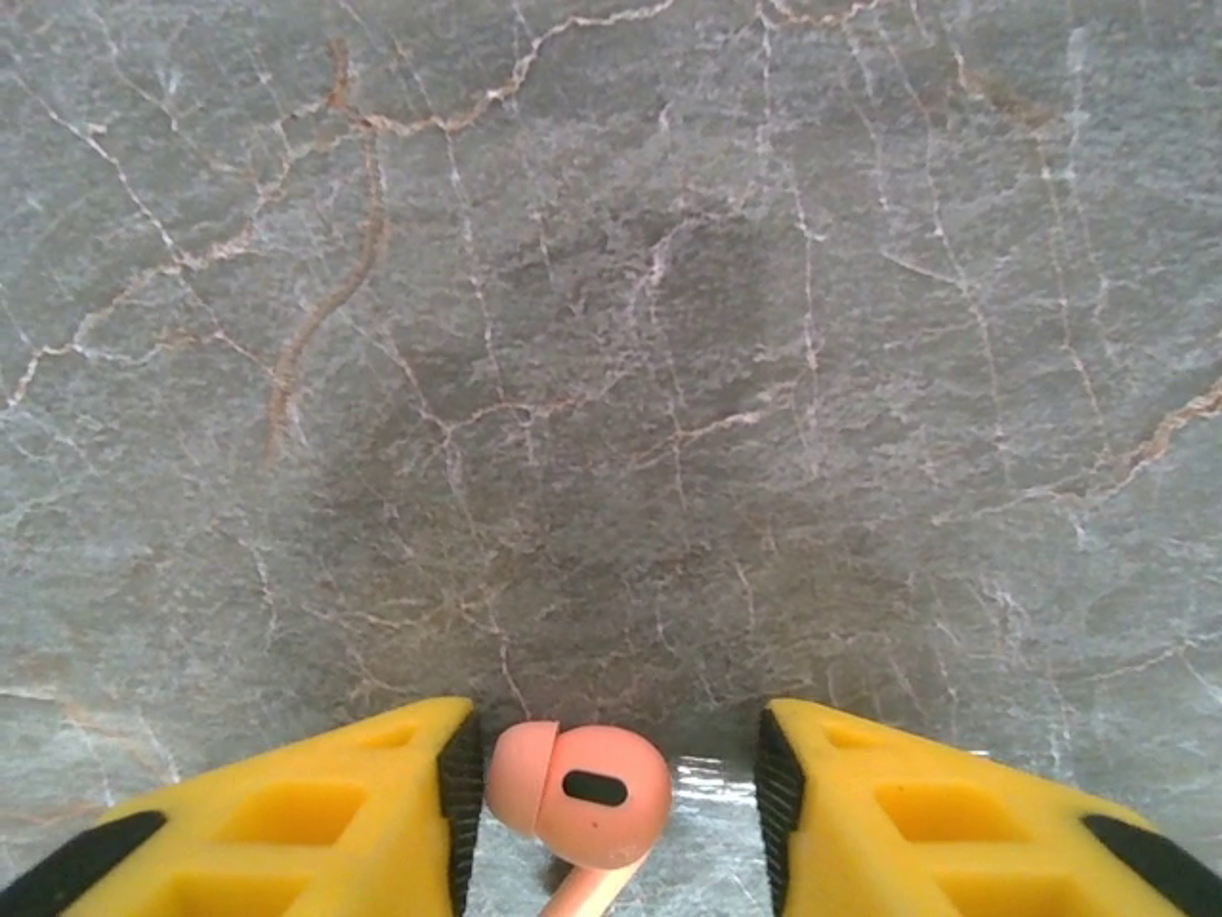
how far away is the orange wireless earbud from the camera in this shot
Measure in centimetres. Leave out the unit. 8
